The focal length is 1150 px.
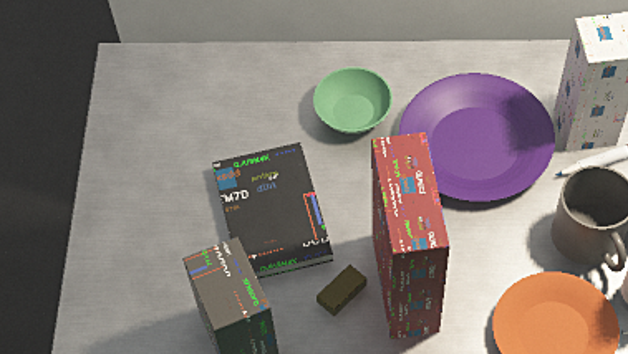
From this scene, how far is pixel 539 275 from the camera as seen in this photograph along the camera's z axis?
1.428m

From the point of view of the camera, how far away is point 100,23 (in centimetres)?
275.0

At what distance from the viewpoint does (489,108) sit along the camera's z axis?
1.589m

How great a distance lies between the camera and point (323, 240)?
1472 mm

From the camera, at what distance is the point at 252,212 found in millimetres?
1499

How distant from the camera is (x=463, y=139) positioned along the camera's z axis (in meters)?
1.564

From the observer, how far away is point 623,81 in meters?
1.429

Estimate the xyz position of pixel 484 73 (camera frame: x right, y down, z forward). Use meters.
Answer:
(0.236, -0.143, 1.598)

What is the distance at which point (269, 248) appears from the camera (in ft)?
4.819

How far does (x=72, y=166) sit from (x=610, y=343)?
4.851ft

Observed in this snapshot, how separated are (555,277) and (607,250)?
0.237 ft

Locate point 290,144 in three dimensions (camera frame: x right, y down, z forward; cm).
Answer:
(-3.1, -4.3, 155.4)

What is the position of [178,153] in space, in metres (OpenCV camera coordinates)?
(-0.187, -0.033, 1.579)

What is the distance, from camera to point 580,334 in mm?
1401
